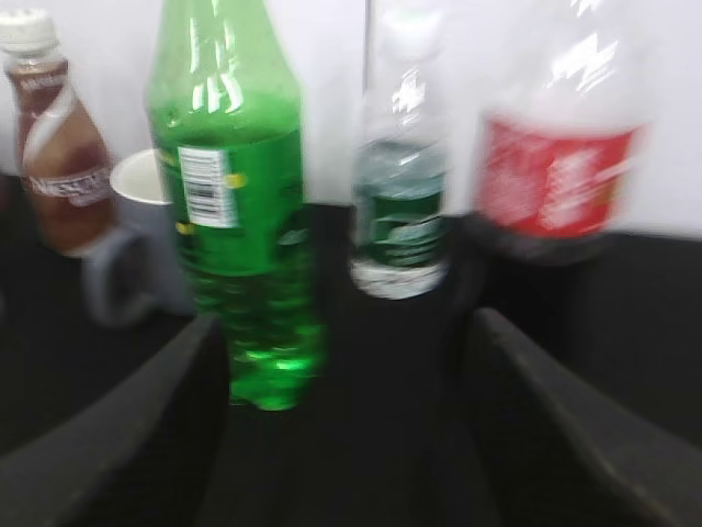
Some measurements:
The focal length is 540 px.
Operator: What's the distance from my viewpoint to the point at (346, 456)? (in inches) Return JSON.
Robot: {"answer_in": 12.1}
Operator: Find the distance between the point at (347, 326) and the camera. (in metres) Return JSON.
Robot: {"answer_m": 0.393}
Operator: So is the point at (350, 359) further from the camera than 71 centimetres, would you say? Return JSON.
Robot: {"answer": false}
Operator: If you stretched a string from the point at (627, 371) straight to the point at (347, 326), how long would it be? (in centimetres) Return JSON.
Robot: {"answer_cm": 18.6}
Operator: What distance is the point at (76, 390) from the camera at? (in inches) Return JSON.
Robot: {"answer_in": 14.2}
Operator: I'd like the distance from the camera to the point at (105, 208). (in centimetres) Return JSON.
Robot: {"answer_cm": 46.9}
